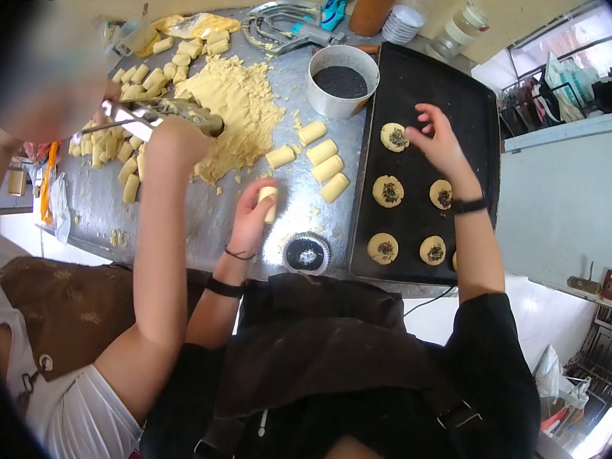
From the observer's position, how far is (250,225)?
0.390 meters

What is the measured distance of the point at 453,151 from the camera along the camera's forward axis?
0.297 m

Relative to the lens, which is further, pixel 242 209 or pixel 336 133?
pixel 336 133

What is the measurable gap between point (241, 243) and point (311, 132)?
27.8cm

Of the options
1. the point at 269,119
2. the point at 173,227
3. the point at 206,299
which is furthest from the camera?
the point at 269,119

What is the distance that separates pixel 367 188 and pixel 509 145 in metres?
1.529

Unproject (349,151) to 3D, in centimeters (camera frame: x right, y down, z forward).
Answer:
(9.9, -18.3, 52.5)

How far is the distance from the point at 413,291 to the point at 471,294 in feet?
0.848

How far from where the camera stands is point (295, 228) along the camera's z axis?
53.8 cm

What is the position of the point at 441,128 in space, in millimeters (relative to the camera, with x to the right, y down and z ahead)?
(214, -164, 308)

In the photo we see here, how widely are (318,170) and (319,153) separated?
0.038 m

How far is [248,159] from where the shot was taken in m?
0.501

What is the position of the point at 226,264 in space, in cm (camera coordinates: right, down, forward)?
(-13.7, 6.0, 38.7)

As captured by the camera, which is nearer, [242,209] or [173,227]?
[173,227]

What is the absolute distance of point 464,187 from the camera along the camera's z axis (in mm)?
294

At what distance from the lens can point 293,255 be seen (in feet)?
1.761

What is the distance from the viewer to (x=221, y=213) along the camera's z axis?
1.731 ft

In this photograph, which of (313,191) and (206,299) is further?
(313,191)

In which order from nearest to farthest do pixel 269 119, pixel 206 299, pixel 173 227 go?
1. pixel 173 227
2. pixel 206 299
3. pixel 269 119

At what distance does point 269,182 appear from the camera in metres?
0.420

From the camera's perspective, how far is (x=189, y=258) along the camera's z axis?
1.755ft

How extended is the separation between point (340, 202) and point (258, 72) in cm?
38.7

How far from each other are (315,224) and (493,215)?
48.2 centimetres
